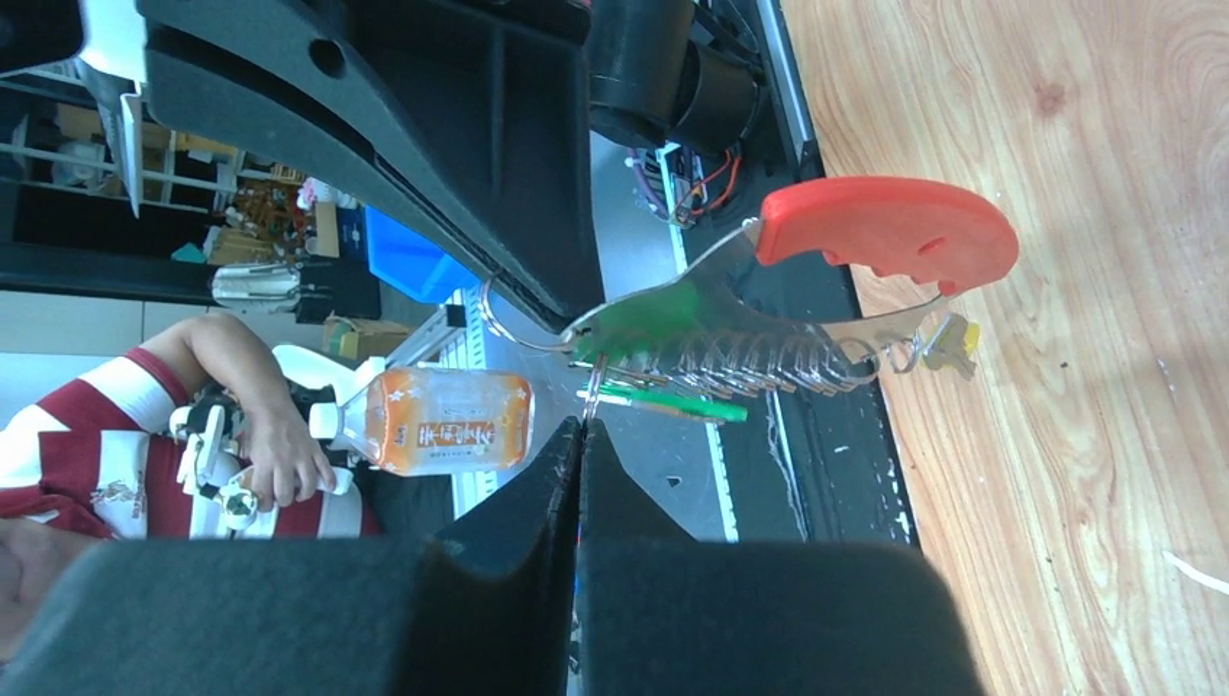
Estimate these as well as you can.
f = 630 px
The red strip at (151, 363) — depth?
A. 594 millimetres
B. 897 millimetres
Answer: B
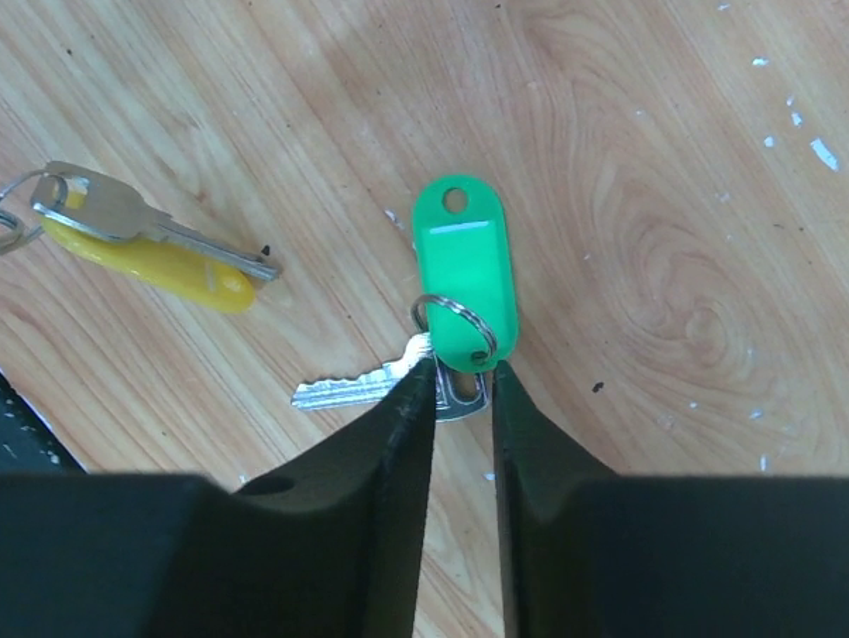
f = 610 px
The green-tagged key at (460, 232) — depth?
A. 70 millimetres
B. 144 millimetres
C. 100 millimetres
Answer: B
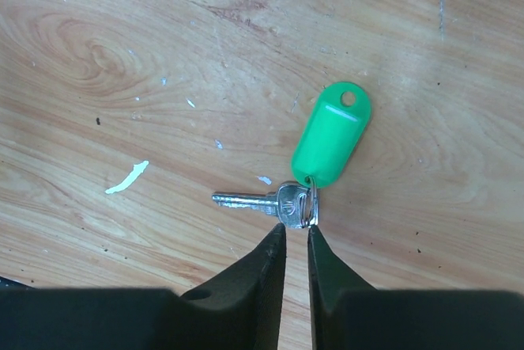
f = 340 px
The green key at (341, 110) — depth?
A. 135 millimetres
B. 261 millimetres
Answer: A
